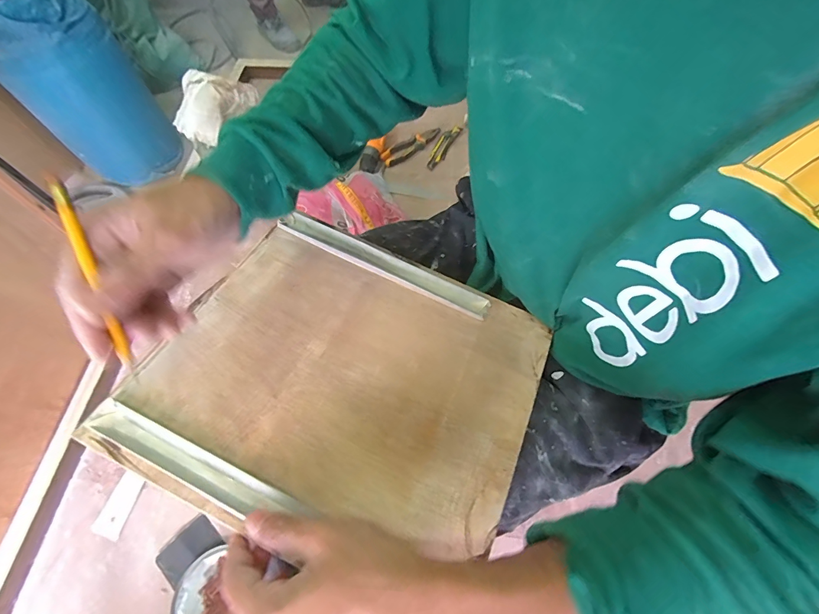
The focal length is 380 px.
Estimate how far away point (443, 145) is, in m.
1.05
